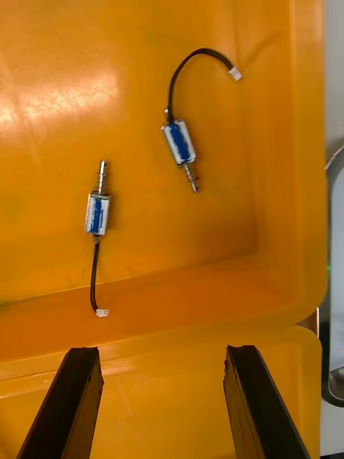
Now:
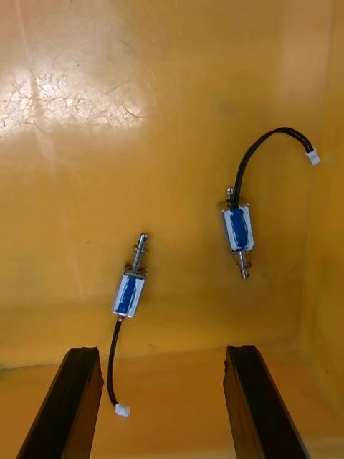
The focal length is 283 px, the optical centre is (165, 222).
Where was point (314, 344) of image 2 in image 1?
[268, 246]
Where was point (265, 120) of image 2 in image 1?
[188, 46]
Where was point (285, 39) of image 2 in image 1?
out of view
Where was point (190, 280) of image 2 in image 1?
[151, 202]
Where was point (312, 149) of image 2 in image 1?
[232, 66]
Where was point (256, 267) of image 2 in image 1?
[207, 182]
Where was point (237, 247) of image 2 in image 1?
[181, 159]
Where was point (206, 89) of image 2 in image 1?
[133, 25]
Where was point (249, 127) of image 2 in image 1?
[176, 54]
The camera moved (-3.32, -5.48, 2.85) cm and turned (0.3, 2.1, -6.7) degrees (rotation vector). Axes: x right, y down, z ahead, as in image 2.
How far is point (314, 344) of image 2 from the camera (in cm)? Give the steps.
Match in image 1: (268, 246)
Lens distortion: small
Without the rotation = (268, 246) rotated by (-0.3, -2.1, 6.7) degrees = (253, 258)
Disparity in y = 258 - 344 = -86 px
Pixels from centre = 258 - 222 = 36 px
Depth = (focal length * move down - pixels from centre * move ahead) / disparity = (283 * (-5.48) - 36 * 2.85) / (-86) = (-1550.84 - 102.6) / (-86) = -1653.44 / (-86) = 19.2 cm
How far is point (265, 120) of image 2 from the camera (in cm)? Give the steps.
Match in image 1: (188, 46)
Lens distortion: small
Without the rotation = (188, 46) rotated by (-0.3, -2.1, 6.7) degrees = (198, 52)
Disparity in y = 52 - 120 = -68 px
Pixels from centre = 52 - 222 = -170 px
Depth = (focal length * move down - pixels from centre * move ahead) / disparity = (283 * (-5.48) - (-170) * 2.85) / (-68) = (-1550.84 - (-484.5)) / (-68) = -1066.34 / (-68) = 15.7 cm
